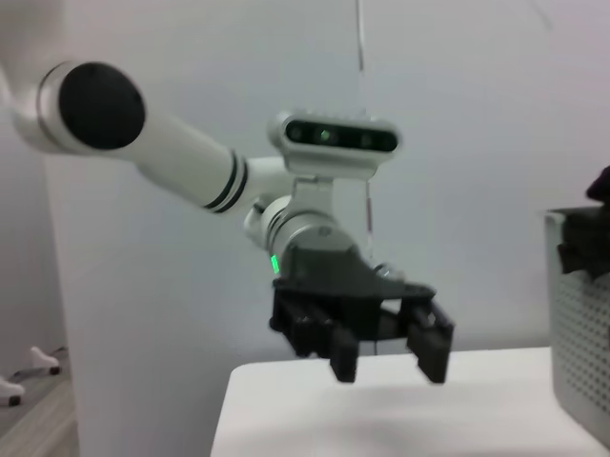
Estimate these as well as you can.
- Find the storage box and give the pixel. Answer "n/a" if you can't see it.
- 578,323
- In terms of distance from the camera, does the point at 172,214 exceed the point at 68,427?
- No.
